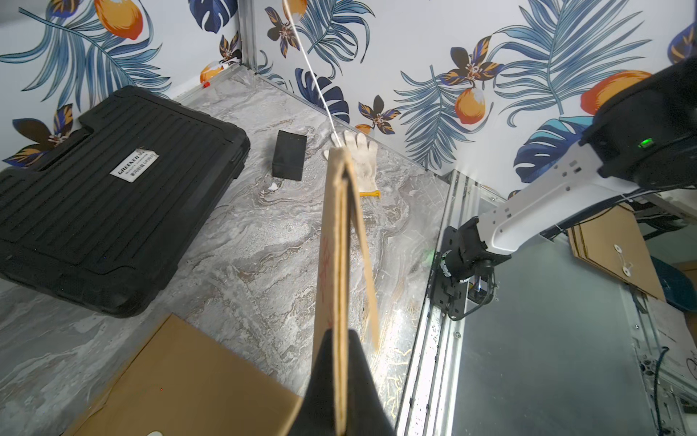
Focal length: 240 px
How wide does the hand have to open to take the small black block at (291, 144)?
2.7 in
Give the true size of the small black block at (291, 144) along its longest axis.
4.2 in
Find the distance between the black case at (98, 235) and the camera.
13.8 in
